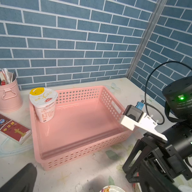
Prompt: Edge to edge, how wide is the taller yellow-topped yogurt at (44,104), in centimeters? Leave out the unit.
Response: 7.9

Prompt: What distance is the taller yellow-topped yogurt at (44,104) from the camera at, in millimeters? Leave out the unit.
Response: 342

